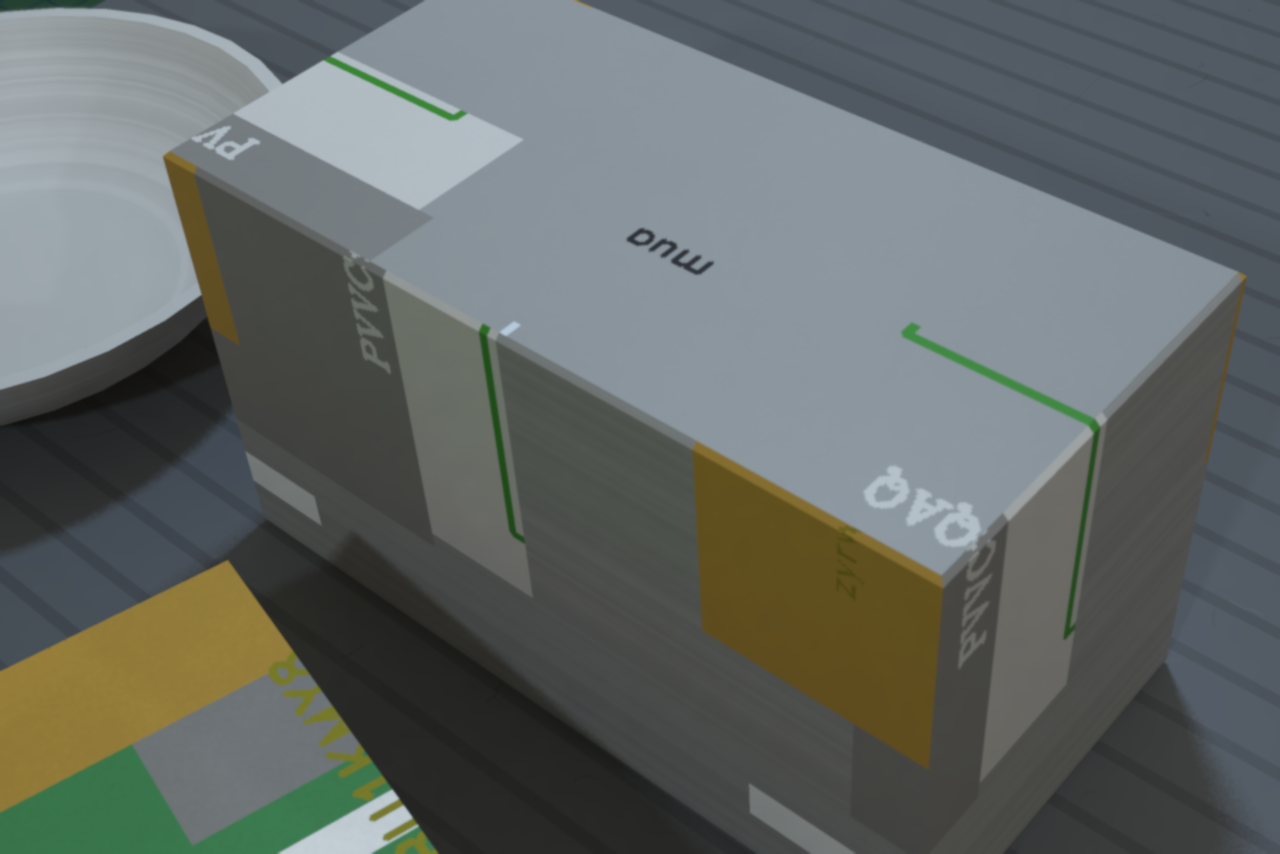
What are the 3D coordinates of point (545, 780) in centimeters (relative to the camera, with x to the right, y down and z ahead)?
(-1.4, 5.1, 27.0)

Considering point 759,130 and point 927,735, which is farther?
point 759,130

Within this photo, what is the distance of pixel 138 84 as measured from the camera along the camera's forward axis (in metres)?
0.378

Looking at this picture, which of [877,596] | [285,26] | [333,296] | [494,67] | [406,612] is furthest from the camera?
[285,26]

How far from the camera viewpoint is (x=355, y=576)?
0.981 feet

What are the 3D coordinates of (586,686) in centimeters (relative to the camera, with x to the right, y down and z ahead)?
(-0.8, 3.7, 26.5)

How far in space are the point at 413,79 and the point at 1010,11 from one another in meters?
0.190

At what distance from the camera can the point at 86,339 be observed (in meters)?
0.343

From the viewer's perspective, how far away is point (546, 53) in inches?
10.79

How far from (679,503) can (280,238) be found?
2.78 inches

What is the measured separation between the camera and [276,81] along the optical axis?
1.170ft

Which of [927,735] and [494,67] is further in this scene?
[494,67]

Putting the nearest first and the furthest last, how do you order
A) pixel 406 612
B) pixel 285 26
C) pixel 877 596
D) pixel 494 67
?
pixel 877 596 → pixel 494 67 → pixel 406 612 → pixel 285 26

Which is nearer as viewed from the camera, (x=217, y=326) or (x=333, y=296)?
(x=333, y=296)

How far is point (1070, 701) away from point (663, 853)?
6.0 centimetres

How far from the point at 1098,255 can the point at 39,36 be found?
24.1 centimetres

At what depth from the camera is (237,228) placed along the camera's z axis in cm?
25.8

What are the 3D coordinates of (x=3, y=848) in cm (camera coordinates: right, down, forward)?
(-7.7, 5.1, 22.4)

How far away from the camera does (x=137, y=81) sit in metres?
0.378

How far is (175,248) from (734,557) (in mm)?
182

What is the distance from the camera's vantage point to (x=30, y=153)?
381 millimetres

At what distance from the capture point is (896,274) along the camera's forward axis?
0.232m

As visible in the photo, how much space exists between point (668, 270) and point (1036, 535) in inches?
2.27
